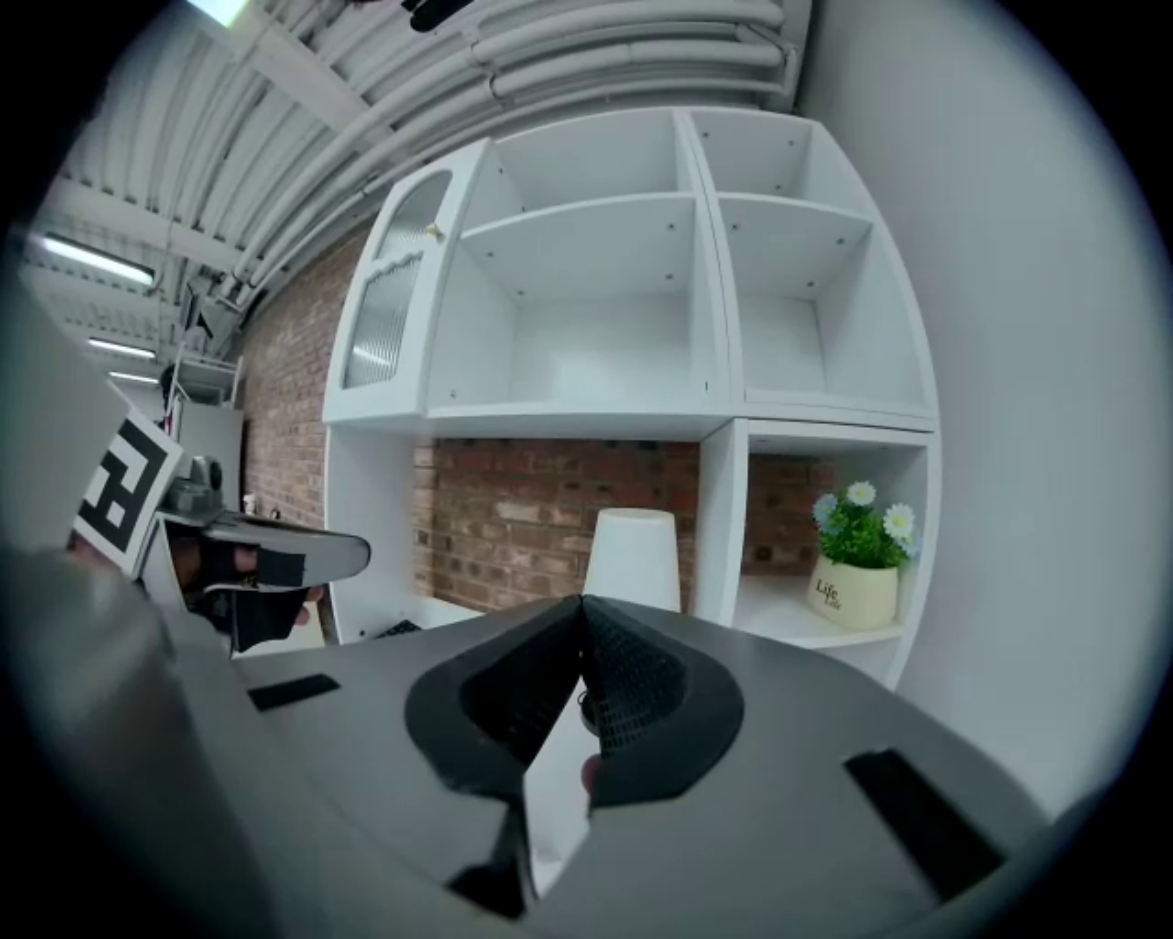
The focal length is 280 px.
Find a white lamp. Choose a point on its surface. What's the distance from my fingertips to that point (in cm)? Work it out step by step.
Where the fingertips would meet: pixel (566, 593), depth ≈ 10.7 cm
White lamp: pixel (633, 552), depth ≈ 35.1 cm
Forward = object depth - fingertip depth = 35.1 - 10.7 = 24.4 cm
Right of the fingertips ≈ 7.3 cm
Down from the fingertips ≈ 6.5 cm
Distance = sqrt(forward^2 + right^2 + down^2) = sqrt(24.4^2 + 7.3^2 + 6.5^2) = 26.3 cm
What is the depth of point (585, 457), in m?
0.624
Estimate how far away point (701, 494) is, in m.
0.460
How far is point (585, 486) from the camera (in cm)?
62.2
